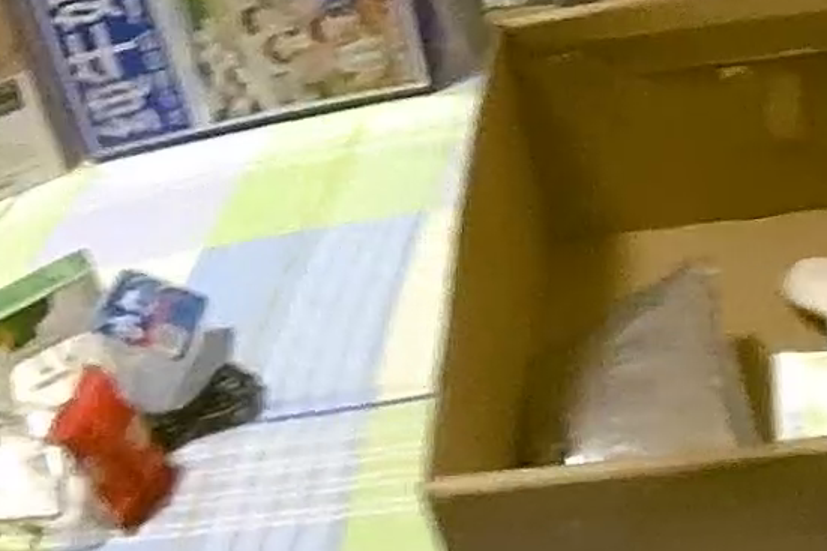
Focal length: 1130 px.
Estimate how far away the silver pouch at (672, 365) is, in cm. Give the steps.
True span: about 5.9 cm
Edges: (574, 381), (734, 355)
Apparent span = sqrt((734 - 574)^2 + (381 - 355)^2) = 162 px
Distance = focal length * true span / apparent span = 1130 * 5.9 / 162 = 41.2 cm
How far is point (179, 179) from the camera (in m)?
0.754
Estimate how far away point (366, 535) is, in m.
0.453
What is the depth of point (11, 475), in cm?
47.9
